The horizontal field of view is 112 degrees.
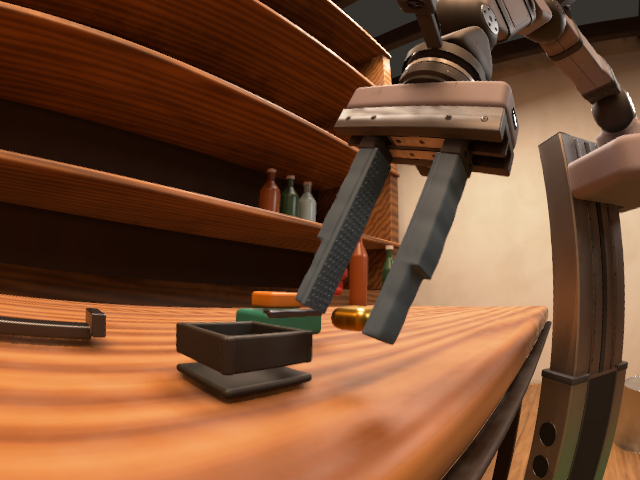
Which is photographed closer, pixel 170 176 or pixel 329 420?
pixel 329 420

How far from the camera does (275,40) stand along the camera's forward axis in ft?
4.819

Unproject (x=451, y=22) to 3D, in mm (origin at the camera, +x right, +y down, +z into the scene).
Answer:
(113, -187, 223)

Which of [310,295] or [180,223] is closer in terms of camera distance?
[310,295]

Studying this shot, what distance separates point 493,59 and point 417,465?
3806mm

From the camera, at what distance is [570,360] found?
0.507m

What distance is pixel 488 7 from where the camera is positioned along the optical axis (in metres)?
0.216

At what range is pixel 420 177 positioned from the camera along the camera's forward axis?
373.0 centimetres

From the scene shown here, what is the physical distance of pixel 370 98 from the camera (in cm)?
23.4

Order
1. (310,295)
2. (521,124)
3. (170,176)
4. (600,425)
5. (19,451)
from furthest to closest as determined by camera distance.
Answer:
(521,124)
(170,176)
(600,425)
(310,295)
(19,451)

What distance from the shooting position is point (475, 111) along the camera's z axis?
174mm

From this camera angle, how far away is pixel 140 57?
84.9 cm

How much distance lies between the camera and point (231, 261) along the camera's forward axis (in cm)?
177.3

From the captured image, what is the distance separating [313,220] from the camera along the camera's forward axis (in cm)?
173.8

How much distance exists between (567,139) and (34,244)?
1819mm

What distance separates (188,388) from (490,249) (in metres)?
3.421

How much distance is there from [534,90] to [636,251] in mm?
2005

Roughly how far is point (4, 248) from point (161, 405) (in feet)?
4.664

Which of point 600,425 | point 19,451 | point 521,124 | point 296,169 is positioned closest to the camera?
point 19,451

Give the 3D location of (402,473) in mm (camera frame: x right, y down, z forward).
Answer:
(35, 100, 113)

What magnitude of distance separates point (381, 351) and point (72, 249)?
139.3 cm

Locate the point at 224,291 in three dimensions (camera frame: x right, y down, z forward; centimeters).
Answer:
(-59.7, 32.2, 197.6)

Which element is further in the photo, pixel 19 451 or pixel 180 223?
pixel 180 223
